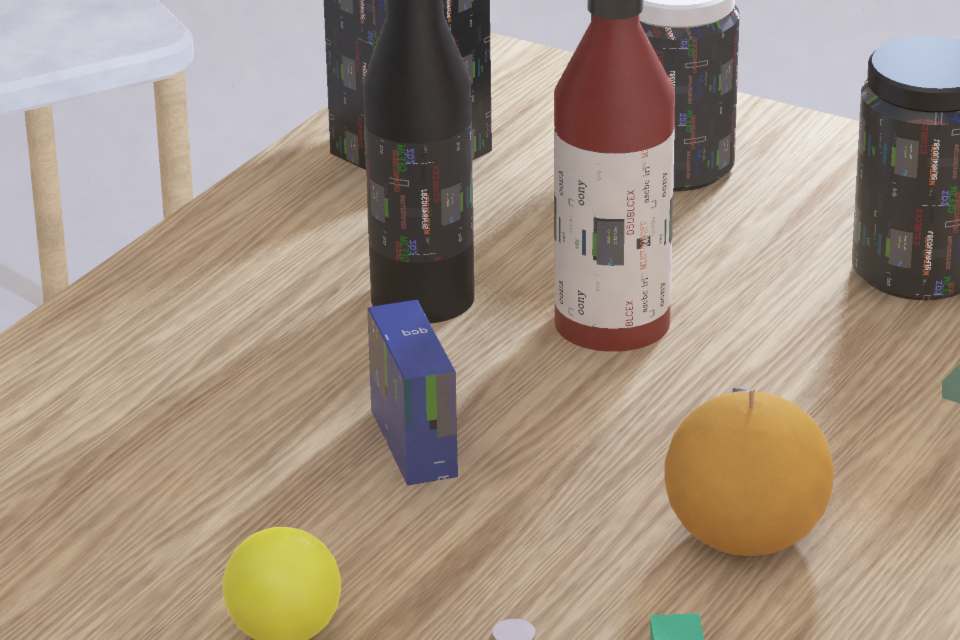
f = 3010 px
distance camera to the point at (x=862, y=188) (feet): 5.6
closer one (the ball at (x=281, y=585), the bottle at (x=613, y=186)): ball
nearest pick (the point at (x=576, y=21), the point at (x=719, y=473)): point at (x=719, y=473)
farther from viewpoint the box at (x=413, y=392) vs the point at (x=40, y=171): point at (x=40, y=171)
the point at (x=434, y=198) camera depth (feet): 5.5
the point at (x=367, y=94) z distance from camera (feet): 5.4
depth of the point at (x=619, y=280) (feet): 5.4
